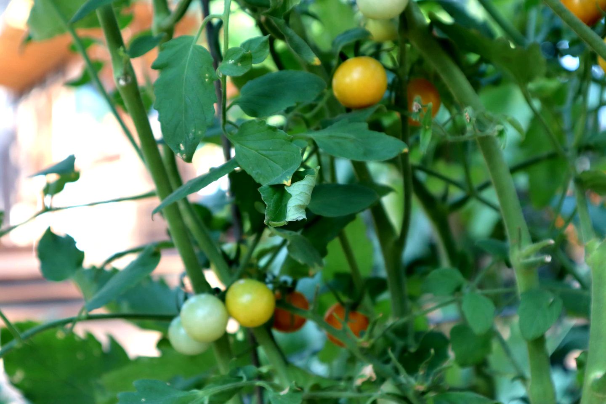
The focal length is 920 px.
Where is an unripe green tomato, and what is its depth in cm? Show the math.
Pixel: (204, 318)
Edges: (191, 297), (217, 338)
Apparent span = sqrt((217 - 191)**2 + (338 - 297)**2) = 49 px
Physical span ~ 2.3 cm
Depth = focal length * physical span / apparent span = 920 * 2.3 / 49 = 43.2 cm
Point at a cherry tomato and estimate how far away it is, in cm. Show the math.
Pixel: (360, 82)
Edges: (334, 94), (384, 71)
Apparent span = sqrt((384 - 334)**2 + (94 - 71)**2) = 55 px
Physical span ~ 2.6 cm
Depth = focal length * physical span / apparent span = 920 * 2.6 / 55 = 43.5 cm
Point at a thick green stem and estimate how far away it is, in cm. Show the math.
Pixel: (148, 143)
Edges: (102, 8), (201, 291)
Apparent span = sqrt((201 - 102)**2 + (291 - 8)**2) = 300 px
Physical span ~ 14.9 cm
Depth = focal length * physical span / apparent span = 920 * 14.9 / 300 = 45.7 cm
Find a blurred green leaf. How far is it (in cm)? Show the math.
Pixel: (58, 256)
Edges: (46, 229), (68, 277)
Apparent span = sqrt((68 - 46)**2 + (277 - 229)**2) = 53 px
Physical span ~ 2.9 cm
Depth = focal length * physical span / apparent span = 920 * 2.9 / 53 = 50.3 cm
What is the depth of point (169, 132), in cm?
37.0
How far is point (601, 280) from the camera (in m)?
0.389
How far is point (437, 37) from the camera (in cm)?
46.2
